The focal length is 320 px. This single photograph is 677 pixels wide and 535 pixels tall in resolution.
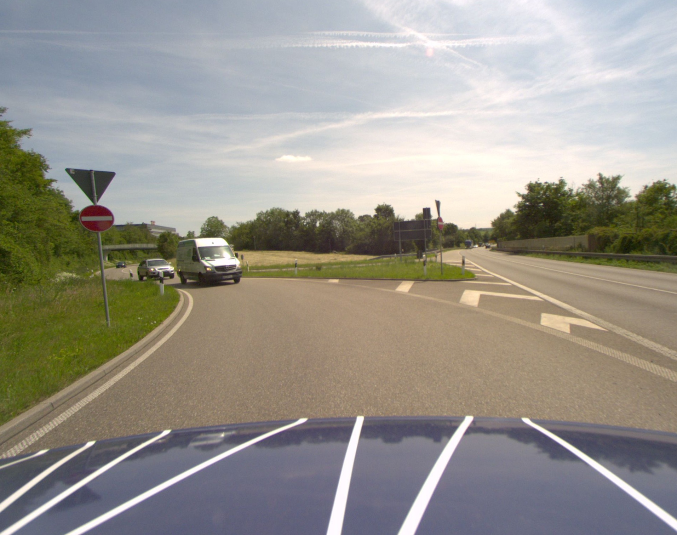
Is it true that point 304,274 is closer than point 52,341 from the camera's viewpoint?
No

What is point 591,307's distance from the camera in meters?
7.50

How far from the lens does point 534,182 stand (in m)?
46.8

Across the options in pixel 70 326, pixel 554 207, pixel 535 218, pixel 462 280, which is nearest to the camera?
pixel 70 326

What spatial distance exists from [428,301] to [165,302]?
28.2ft

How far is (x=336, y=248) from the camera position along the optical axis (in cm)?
7057

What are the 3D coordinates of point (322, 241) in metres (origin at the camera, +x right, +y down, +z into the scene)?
(-3.31, -5.79, 71.22)

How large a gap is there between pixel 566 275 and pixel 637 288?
523 cm

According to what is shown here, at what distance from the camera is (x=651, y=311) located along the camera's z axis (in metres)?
7.04

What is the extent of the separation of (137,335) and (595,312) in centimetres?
1003

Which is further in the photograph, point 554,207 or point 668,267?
point 554,207

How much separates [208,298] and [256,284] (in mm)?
4046

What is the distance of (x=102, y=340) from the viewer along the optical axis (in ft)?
22.3

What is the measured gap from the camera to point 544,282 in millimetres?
12726

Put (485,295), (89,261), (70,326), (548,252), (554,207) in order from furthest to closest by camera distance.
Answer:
(89,261) → (554,207) → (548,252) → (485,295) → (70,326)

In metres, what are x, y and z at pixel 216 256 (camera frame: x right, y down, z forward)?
(-6.42, -0.58, 17.74)

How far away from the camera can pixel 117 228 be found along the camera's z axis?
7.57m

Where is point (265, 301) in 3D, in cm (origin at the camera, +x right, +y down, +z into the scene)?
(-249, 116, 1143)

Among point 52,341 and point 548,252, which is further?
point 548,252

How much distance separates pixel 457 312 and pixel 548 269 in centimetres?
1536

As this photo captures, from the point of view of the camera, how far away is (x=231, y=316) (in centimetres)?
911

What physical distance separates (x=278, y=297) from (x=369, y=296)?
3.47m

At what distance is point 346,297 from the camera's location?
11.2 m
